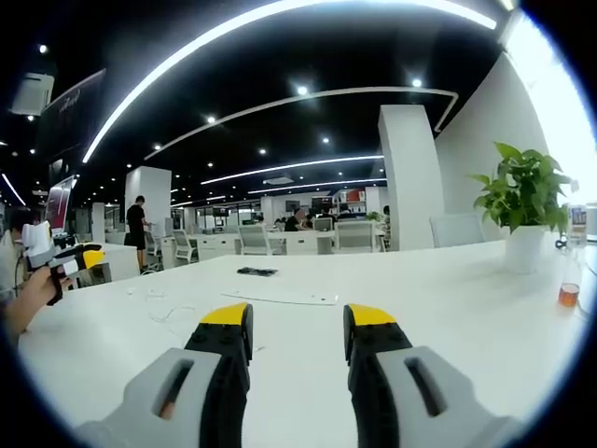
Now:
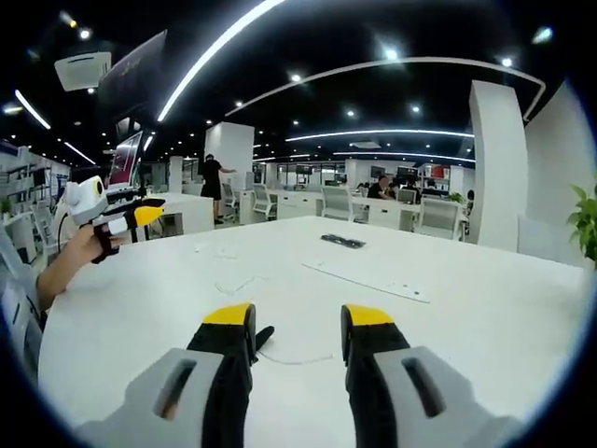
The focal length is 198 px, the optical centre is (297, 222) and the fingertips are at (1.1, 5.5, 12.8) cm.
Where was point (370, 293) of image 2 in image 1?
[285, 306]
